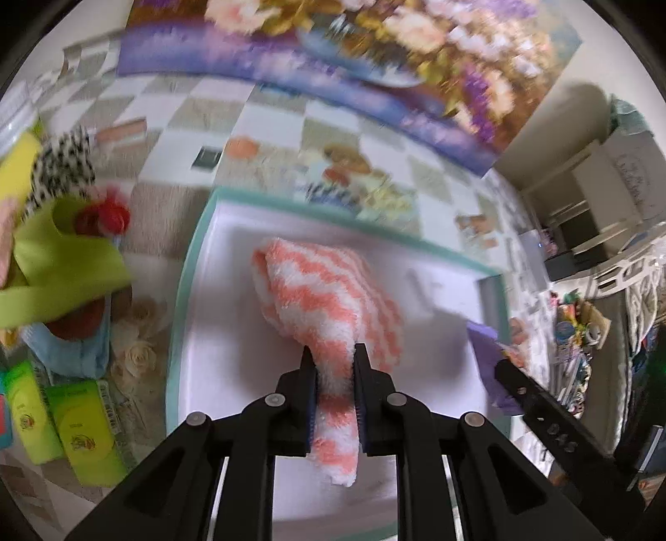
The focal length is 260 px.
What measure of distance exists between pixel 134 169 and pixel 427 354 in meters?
0.289

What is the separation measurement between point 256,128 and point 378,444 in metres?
0.254

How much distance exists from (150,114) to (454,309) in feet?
1.183

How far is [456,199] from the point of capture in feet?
0.974

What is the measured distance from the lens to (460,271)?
24.4 centimetres

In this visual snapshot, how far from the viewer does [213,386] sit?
0.130 meters

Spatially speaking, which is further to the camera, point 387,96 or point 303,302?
point 387,96

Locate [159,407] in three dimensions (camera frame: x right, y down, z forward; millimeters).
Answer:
(-103, 73, 114)

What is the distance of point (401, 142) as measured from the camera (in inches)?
11.31

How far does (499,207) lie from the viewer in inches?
14.35

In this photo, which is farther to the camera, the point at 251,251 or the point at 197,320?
the point at 251,251

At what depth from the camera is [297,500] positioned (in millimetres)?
124

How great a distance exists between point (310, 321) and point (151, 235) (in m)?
0.127

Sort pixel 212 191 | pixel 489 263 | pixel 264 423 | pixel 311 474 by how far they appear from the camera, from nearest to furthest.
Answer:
pixel 264 423
pixel 311 474
pixel 212 191
pixel 489 263

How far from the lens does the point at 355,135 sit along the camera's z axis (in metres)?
0.254

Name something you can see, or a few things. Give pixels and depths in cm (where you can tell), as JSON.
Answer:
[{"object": "black-and-white patterned cloth", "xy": [62, 166]}, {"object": "fluffy orange-and-white zigzag cloth", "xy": [328, 291], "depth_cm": 12.3}, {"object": "lime green strap", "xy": [62, 266]}]

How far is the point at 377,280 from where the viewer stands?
0.199 meters

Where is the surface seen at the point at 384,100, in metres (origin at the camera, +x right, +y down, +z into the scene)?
(0.067, -0.237, 0.259)
